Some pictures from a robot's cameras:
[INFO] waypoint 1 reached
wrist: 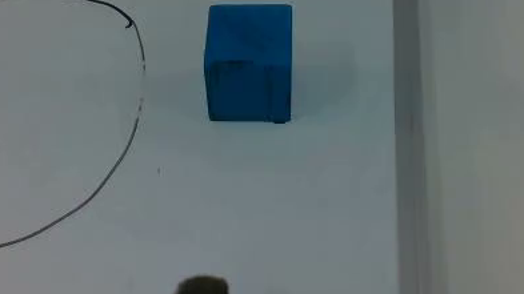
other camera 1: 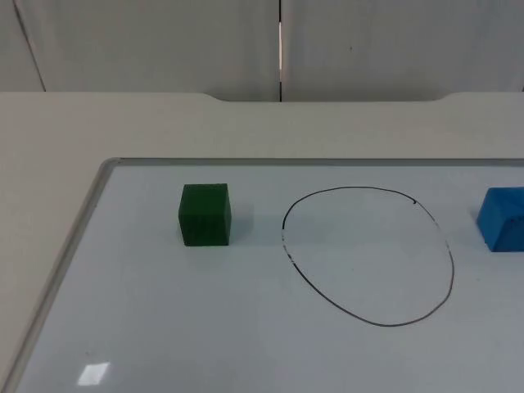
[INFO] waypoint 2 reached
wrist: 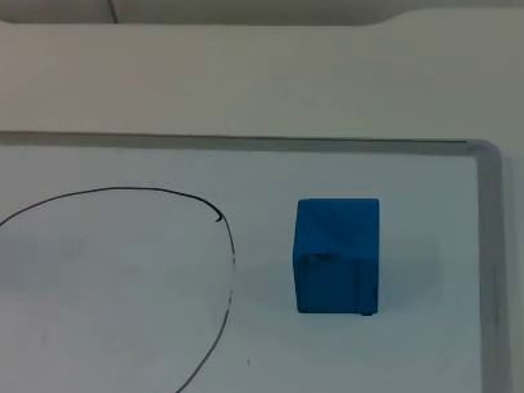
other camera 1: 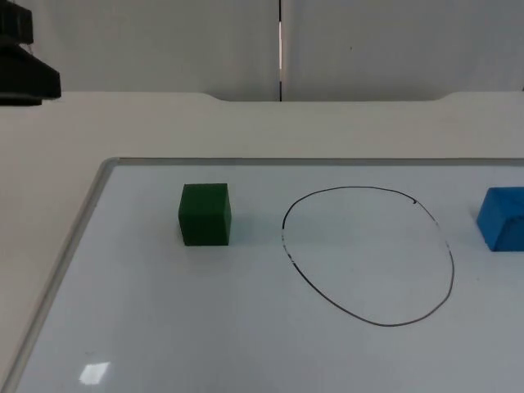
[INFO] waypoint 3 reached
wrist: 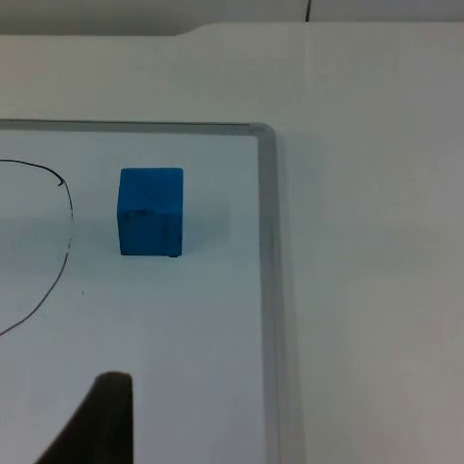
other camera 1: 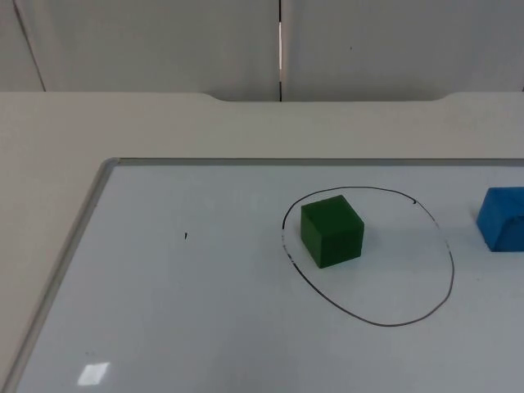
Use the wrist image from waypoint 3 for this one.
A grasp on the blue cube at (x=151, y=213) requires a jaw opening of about 0.049m.
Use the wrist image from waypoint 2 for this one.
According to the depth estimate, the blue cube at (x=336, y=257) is 0.447m from the camera.
